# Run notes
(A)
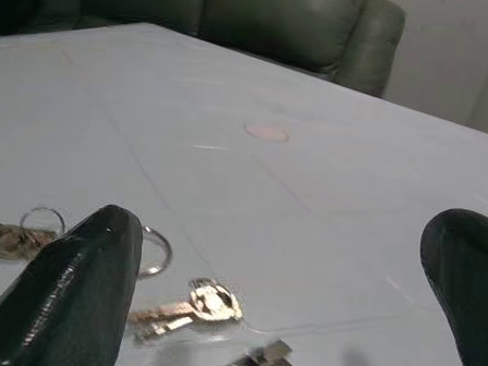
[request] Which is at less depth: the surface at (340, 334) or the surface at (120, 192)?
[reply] the surface at (340, 334)
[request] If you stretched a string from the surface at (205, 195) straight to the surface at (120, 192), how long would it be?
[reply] ~59 mm
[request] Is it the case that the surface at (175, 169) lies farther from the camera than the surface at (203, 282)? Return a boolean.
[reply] true
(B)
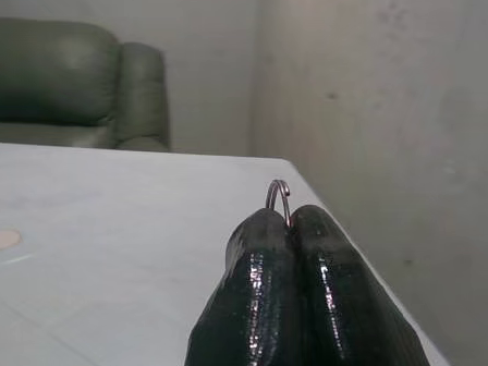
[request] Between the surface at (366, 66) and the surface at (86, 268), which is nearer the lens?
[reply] the surface at (86, 268)
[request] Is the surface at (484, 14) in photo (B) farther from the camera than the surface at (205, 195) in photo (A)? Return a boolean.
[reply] true
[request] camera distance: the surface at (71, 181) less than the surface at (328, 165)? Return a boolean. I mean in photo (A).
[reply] true
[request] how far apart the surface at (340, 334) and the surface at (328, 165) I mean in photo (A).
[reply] ~233 mm
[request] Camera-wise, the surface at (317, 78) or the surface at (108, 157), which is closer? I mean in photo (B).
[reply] the surface at (108, 157)
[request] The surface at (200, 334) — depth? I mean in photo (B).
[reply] ~63 mm
